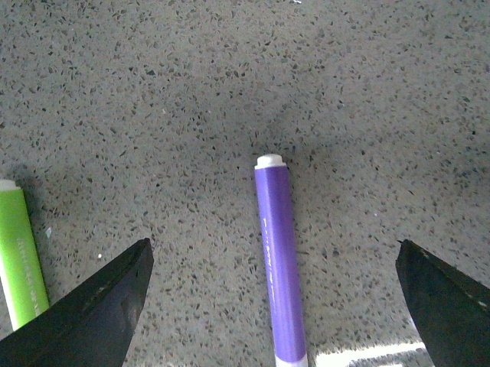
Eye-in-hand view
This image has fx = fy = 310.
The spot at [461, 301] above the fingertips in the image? no
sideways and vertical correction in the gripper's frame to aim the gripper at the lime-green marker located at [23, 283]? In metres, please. left by 0.115 metres / down by 0.043 metres
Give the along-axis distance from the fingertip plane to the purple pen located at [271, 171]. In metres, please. around 0.048 metres
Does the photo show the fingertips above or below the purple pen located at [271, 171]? below
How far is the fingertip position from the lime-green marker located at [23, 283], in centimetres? around 12.5 centimetres
